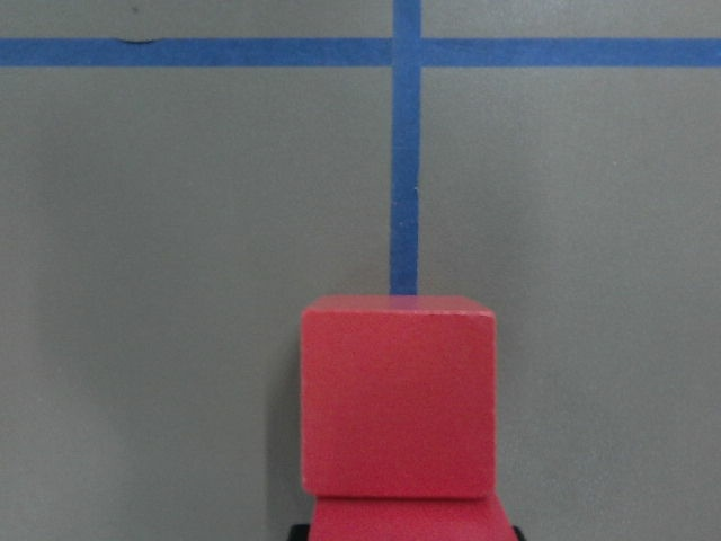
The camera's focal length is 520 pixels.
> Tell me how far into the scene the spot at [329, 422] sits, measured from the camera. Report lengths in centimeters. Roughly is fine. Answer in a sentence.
The distance from the camera to the spot at [329, 422] is 14 cm.
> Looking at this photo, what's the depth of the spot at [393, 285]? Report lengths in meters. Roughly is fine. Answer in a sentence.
The spot at [393, 285] is at a depth of 0.18 m.
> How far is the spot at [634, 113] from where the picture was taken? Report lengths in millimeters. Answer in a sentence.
The spot at [634, 113] is at a depth of 181 mm.
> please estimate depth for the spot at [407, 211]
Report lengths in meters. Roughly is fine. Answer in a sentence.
The camera is separated from the spot at [407, 211] by 0.18 m.
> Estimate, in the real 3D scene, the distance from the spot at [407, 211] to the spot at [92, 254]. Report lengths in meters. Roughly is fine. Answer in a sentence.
The straight-line distance between the spot at [407, 211] and the spot at [92, 254] is 0.11 m.
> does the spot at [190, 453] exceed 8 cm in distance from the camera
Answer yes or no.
yes
